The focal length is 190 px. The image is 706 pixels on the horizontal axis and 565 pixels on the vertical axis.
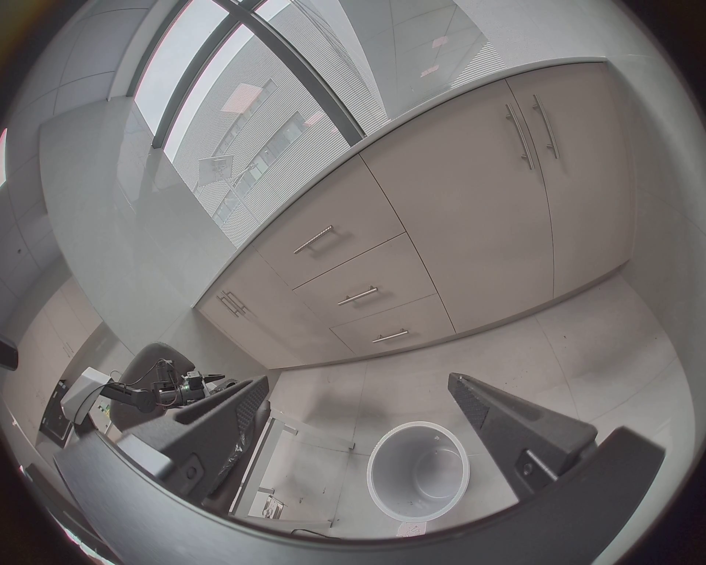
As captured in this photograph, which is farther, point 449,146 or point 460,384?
point 449,146

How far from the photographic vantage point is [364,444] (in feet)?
2.005

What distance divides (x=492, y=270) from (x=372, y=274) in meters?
0.354

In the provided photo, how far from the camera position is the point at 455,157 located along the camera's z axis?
337mm

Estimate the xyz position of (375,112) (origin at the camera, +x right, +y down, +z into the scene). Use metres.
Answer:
(0.098, -0.739, 0.654)

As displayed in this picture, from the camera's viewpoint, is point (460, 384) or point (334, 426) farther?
point (334, 426)

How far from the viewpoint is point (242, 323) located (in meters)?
0.923

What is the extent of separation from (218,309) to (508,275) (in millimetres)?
1291

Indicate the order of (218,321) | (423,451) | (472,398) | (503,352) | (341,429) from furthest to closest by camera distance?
(218,321), (341,429), (503,352), (423,451), (472,398)

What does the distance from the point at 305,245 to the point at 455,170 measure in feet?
1.400

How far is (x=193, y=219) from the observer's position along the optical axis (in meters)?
1.100

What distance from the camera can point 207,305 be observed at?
0.923 meters

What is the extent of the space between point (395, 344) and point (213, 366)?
1089 millimetres

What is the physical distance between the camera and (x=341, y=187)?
43.1 centimetres

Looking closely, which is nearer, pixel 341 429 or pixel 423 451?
pixel 423 451

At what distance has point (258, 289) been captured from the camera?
724 millimetres

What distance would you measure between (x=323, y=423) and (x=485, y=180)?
1106 millimetres

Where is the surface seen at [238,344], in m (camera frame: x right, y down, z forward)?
(-0.760, 0.406, 1.113)

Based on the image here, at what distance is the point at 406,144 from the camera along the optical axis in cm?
34.5

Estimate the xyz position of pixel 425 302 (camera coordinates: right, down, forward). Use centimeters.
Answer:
(23.4, 6.1, 59.1)

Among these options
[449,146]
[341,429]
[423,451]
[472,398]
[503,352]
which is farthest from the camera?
[341,429]

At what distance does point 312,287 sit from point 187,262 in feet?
3.397

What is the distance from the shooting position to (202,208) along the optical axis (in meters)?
1.167
